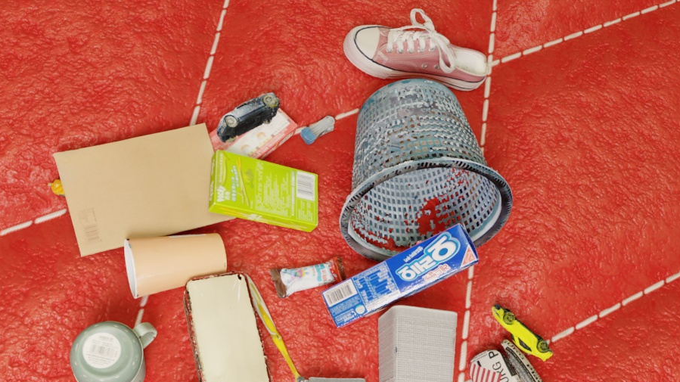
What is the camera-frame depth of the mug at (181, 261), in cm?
91.1
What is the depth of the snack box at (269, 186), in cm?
97.0
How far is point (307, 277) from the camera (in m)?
0.948
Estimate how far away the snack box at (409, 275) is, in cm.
91.7
